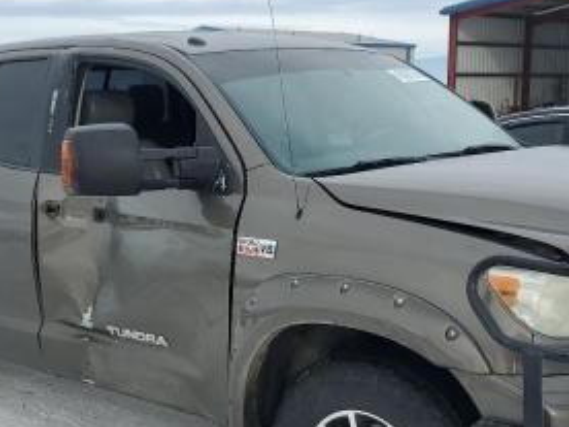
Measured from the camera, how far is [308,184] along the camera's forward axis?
363 centimetres

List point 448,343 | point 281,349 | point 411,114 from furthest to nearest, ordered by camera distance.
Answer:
point 411,114 → point 281,349 → point 448,343

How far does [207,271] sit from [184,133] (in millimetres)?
622

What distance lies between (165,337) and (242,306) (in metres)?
0.46

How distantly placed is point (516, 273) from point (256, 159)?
1123 mm

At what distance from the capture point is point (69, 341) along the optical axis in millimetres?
4385

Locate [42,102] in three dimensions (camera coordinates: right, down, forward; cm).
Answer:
(-106, -48, 461)

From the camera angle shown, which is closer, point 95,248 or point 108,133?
point 108,133

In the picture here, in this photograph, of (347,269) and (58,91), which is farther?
(58,91)

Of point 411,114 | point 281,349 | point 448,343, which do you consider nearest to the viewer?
point 448,343

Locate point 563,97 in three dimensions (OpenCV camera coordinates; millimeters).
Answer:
(8620, -3532, 33245)

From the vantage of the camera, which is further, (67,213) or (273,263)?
(67,213)

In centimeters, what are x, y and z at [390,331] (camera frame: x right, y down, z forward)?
(33, 36, 324)

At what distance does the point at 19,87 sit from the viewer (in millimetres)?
4771

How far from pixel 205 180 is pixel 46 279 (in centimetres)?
105

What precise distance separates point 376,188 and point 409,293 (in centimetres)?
44

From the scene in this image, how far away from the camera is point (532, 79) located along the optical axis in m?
31.6

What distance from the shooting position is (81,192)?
3.59m

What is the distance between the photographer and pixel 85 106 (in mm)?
4457

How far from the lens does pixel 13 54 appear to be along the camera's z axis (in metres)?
4.87

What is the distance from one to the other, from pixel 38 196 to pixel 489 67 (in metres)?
26.9

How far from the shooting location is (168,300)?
3984 millimetres

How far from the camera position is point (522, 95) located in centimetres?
3127
